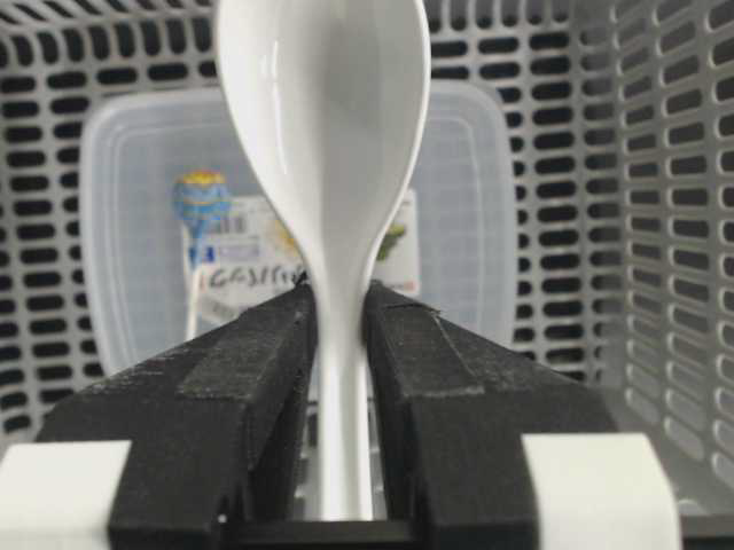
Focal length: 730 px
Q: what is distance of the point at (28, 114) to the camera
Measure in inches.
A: 17.0 in
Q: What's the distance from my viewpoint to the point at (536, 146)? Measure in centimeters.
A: 43.3 cm
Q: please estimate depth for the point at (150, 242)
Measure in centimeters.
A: 35.4 cm
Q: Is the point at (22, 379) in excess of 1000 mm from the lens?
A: no
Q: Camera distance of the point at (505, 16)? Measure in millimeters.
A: 425 mm
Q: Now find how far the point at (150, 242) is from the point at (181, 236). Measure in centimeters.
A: 1.6 cm
